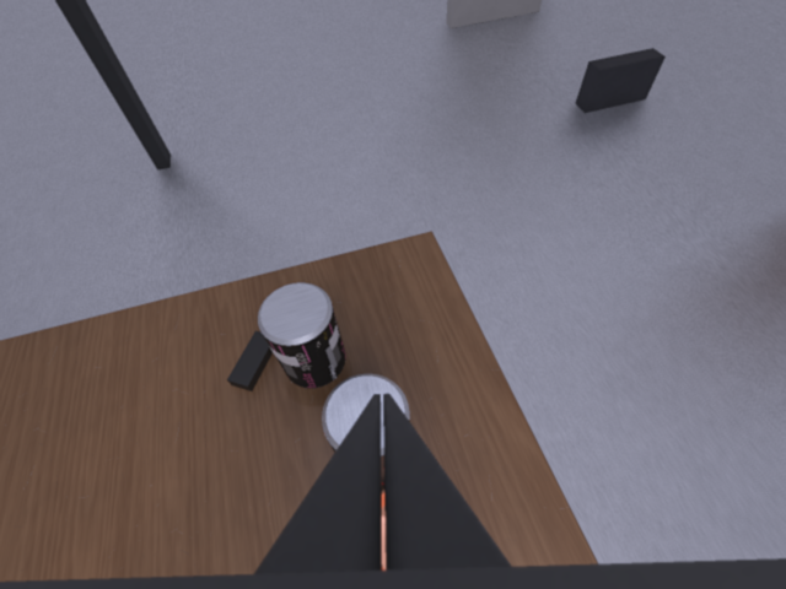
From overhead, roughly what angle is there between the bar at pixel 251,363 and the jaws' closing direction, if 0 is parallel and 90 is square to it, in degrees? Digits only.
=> 71
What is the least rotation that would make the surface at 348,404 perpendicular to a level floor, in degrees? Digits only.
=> 90
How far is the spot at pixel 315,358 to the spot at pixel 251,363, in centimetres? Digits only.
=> 10.6
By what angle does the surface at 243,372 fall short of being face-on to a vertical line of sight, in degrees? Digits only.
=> 0
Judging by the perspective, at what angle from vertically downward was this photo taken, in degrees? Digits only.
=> 36
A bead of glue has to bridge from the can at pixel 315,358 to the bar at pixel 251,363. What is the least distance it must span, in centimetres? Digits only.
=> 1.8
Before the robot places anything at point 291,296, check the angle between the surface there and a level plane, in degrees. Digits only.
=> 0
